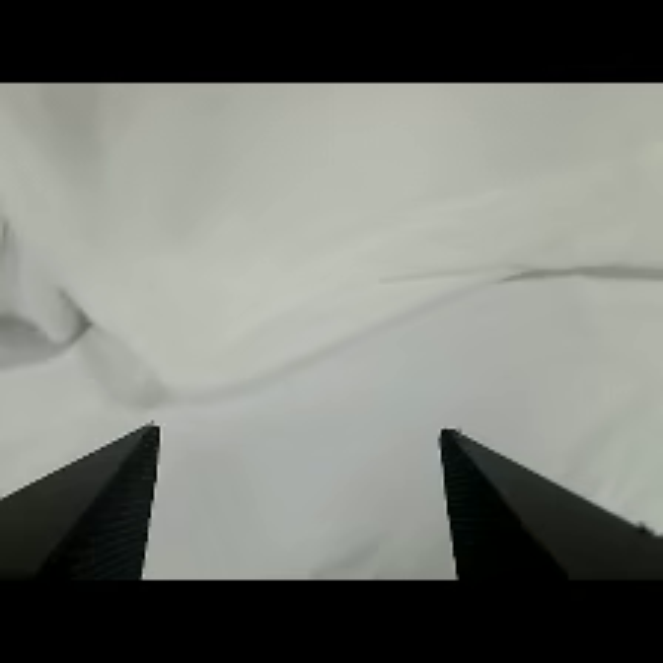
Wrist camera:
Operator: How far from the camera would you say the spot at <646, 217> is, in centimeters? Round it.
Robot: 30 cm
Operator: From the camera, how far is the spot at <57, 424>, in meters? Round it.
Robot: 0.23 m
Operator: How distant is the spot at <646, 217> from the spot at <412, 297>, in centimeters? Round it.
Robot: 12 cm
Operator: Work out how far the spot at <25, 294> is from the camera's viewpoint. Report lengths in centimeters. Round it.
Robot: 20 cm
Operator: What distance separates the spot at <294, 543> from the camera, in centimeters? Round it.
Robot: 31 cm
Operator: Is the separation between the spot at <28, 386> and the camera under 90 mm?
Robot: nope
